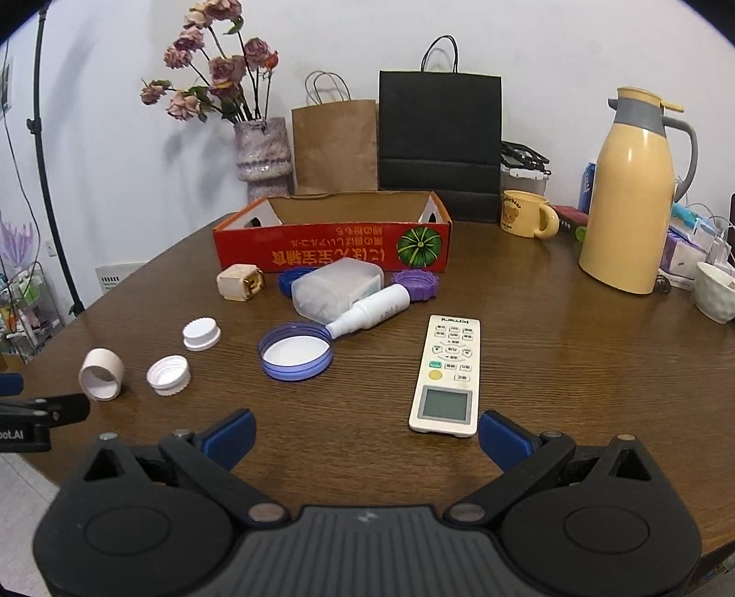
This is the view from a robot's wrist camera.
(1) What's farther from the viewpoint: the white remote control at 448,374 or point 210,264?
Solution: point 210,264
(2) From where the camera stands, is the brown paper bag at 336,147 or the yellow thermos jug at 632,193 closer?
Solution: yellow thermos jug
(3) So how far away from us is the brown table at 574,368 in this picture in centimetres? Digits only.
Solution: 28.2
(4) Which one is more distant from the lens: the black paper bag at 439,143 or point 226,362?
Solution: black paper bag at 439,143
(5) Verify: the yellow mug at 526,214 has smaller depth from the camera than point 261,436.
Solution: nope
